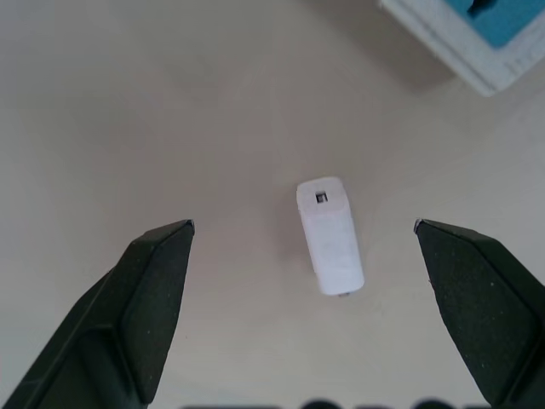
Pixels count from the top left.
- farther one between pixel (497,361) and the white charger located at (330,236): white charger located at (330,236)
- camera-to-pixel (450,57) distance (centimeters): 10.5
- direct distance pixel (436,282)–the white charger located at (330,236) (centimeters): 5.2
- range offset pixel (493,60) behind pixel (485,370) (centimeters): 3.3
- pixel (436,282) camera distance (centimeters): 9.4
- camera depth of pixel (315,221) (centimeters): 13.9
